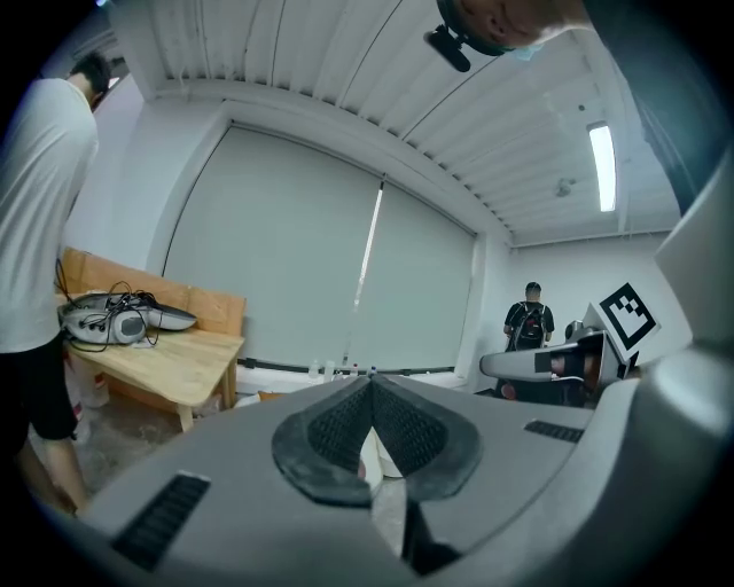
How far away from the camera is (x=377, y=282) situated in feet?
5.78

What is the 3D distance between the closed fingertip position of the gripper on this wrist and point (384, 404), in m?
0.02

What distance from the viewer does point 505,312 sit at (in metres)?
2.71

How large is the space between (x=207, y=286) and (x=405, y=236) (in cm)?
199.3

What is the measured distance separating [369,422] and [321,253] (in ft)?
5.03

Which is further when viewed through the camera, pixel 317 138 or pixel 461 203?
pixel 461 203

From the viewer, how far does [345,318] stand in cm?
161.6

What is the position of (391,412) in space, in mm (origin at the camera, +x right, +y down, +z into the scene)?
(13, 67, 85)

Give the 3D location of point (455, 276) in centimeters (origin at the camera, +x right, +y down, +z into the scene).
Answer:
(125.2, -21.7, 232.7)

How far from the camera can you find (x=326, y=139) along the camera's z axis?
1398mm

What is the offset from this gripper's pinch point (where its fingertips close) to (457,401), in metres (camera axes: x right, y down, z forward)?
(0.034, -0.002, -0.042)

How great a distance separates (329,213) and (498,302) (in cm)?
293.4

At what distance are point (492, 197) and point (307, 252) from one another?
265.0 cm

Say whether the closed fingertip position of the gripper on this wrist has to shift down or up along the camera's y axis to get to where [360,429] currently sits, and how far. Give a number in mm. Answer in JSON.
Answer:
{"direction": "down", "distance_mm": 31}

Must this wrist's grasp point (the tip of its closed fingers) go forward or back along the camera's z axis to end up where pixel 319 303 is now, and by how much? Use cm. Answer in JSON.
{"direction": "forward", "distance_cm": 139.9}

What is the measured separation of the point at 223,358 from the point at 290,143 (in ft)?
6.28

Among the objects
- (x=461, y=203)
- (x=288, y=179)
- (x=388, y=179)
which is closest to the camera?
(x=288, y=179)

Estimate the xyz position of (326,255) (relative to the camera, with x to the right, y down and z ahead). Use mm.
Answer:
(-382, -336, 1529)

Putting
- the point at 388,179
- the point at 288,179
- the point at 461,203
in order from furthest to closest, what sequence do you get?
the point at 461,203 > the point at 388,179 > the point at 288,179

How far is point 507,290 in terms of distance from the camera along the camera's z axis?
275.3 cm

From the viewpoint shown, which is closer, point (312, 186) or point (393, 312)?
point (312, 186)

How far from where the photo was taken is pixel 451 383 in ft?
6.59

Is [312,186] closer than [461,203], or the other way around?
[312,186]

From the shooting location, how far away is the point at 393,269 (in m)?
1.85

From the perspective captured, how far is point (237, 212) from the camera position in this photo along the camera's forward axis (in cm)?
118.1

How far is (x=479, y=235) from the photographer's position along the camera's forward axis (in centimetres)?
251.7

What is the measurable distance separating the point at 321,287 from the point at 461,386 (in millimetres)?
2323
